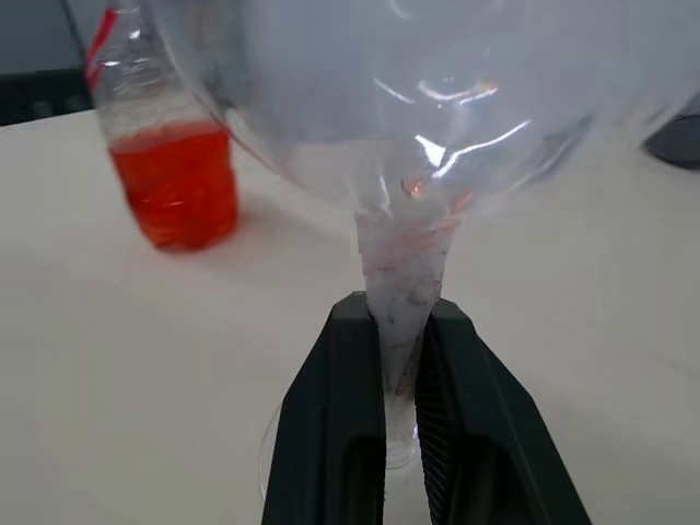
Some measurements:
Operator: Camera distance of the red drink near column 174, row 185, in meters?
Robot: The z-distance from the camera to the red drink near column 174, row 185 is 0.250 m.
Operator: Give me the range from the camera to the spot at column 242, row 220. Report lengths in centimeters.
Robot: From the lens, the spot at column 242, row 220 is about 30.8 cm away.
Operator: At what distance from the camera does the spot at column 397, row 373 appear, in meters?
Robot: From where the picture was taken, the spot at column 397, row 373 is about 0.080 m away.
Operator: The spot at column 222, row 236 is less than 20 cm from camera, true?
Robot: No
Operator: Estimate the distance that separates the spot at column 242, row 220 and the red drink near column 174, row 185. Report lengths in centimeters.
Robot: Taking depth into account, the spot at column 242, row 220 and the red drink near column 174, row 185 are 6.5 cm apart.
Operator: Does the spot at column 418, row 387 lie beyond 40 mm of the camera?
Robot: Yes
